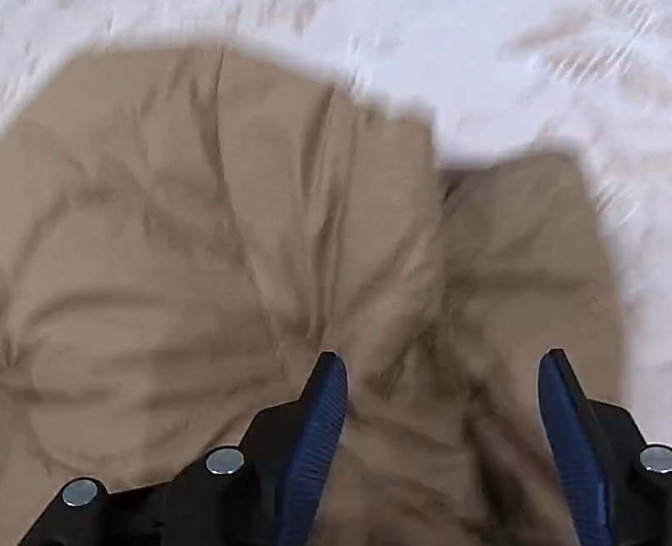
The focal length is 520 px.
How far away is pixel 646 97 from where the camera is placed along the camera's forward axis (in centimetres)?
23.5

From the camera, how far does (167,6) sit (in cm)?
49.7

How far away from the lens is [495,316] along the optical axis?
0.552 feet

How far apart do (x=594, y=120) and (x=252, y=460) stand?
243 mm

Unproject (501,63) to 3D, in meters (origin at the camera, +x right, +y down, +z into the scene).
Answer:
(0.097, -0.128, 0.282)

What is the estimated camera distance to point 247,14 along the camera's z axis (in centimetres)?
41.5

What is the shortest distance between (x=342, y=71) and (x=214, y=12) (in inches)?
8.22

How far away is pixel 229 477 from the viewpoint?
7.5 cm

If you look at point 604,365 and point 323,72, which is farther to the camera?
point 323,72

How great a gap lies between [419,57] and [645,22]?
0.159 m

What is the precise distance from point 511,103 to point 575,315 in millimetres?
147

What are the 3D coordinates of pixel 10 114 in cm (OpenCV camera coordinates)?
(-40.1, -17.1, 50.5)

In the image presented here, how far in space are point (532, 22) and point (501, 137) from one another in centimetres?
11.6

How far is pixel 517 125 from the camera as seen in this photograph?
0.823ft

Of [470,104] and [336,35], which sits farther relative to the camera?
[336,35]

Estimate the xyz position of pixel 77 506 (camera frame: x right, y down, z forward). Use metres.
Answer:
(-0.043, 0.037, 0.069)

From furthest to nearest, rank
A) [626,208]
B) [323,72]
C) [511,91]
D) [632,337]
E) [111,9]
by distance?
[111,9]
[323,72]
[511,91]
[626,208]
[632,337]

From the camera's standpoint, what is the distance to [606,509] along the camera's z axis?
0.062 m

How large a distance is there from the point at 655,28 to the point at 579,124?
0.118 m

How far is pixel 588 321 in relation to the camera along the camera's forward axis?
0.164 m

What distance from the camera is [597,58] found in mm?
261

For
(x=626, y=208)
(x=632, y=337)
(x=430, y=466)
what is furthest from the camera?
(x=626, y=208)

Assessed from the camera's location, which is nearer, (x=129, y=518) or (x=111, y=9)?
(x=129, y=518)
